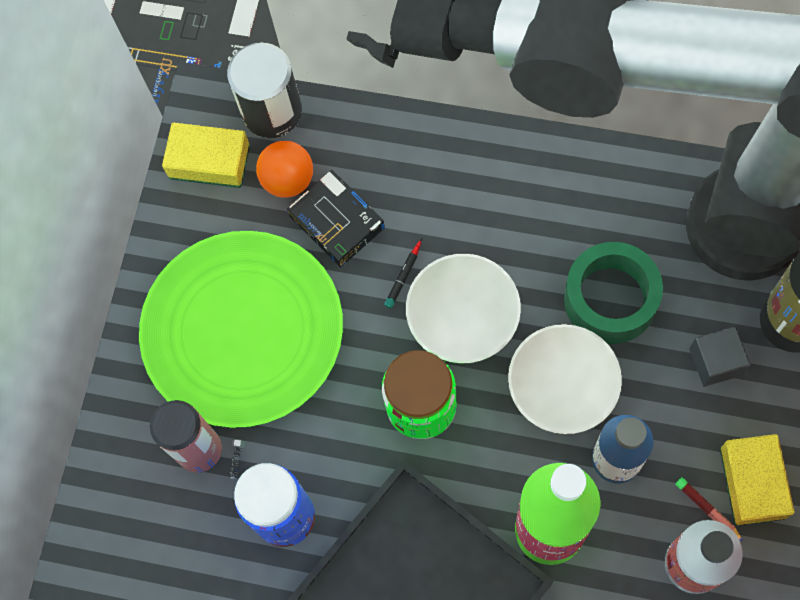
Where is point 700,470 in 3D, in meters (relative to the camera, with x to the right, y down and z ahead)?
(0.332, 0.188, 1.464)

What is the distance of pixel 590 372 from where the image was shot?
1498mm

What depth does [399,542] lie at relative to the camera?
1453 mm

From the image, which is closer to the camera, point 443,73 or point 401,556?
point 401,556

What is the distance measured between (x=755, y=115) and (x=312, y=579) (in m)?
1.125

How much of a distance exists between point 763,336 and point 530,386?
272 mm

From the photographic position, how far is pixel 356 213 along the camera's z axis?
1.549m

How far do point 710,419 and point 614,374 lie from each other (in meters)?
0.120

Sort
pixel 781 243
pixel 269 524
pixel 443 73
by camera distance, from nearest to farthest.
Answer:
pixel 269 524, pixel 781 243, pixel 443 73

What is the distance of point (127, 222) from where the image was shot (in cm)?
179.0

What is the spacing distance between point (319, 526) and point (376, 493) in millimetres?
74

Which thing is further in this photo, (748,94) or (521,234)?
(521,234)

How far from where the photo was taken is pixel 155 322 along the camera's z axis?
1.536 metres

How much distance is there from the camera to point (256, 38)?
2.641 meters

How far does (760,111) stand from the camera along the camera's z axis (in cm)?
210.5

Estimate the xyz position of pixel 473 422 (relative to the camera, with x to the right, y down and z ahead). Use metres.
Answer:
(0.083, 0.138, 1.493)

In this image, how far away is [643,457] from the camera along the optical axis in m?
1.367

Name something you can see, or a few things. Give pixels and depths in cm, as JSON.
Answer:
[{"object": "can", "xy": [265, 90], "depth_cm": 151.2}, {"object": "plate", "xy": [241, 328], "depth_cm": 153.8}]
